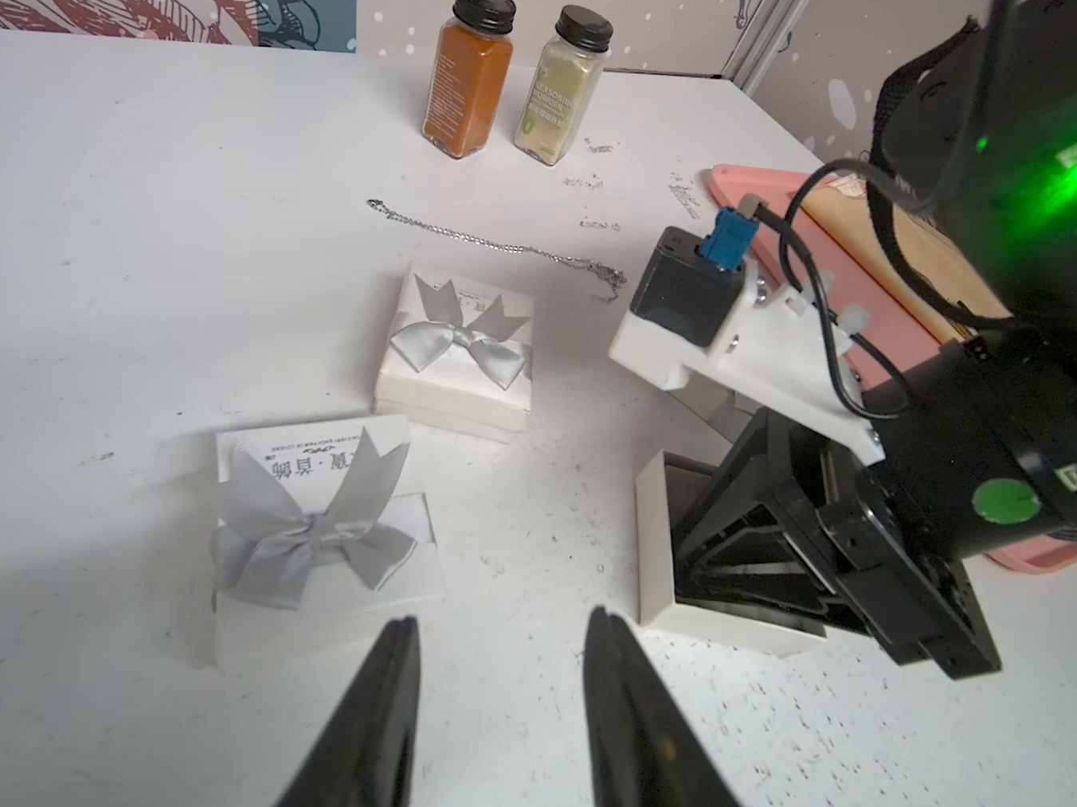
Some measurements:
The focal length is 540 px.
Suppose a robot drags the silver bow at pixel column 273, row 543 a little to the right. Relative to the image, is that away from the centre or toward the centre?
toward the centre

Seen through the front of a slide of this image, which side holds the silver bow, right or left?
left

